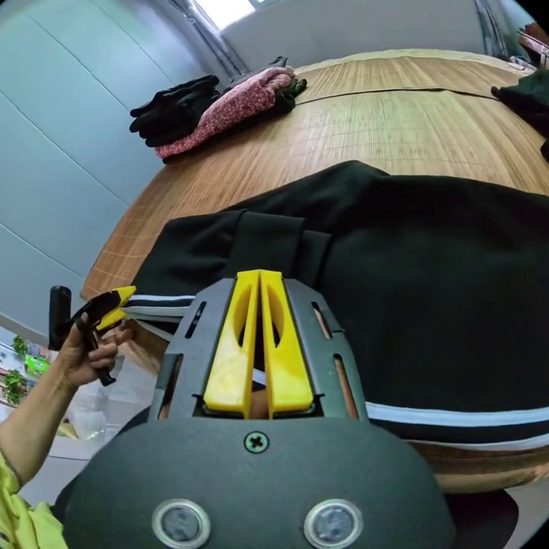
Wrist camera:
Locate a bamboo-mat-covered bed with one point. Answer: 380,125
